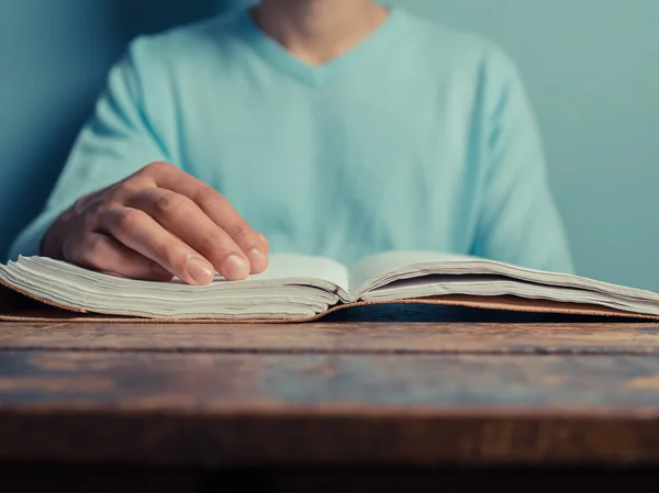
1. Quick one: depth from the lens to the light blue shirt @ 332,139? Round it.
About 114 centimeters.
